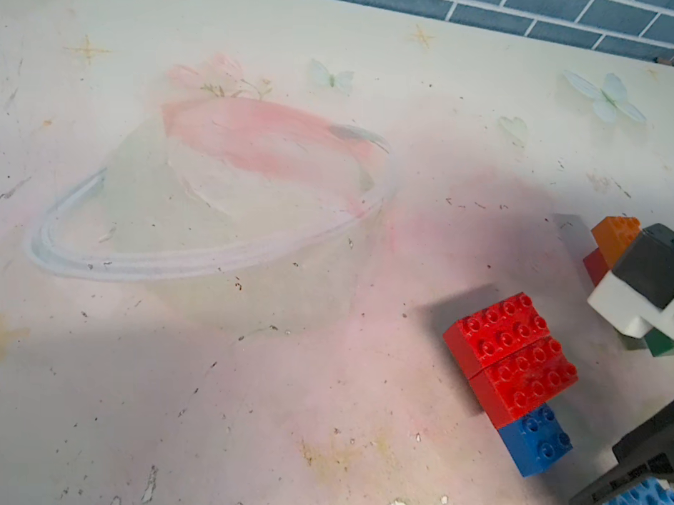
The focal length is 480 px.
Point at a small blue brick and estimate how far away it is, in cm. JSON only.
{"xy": [535, 440], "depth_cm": 29.1}
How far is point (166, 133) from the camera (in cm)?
33.6
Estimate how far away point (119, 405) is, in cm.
24.7
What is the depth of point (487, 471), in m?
0.297
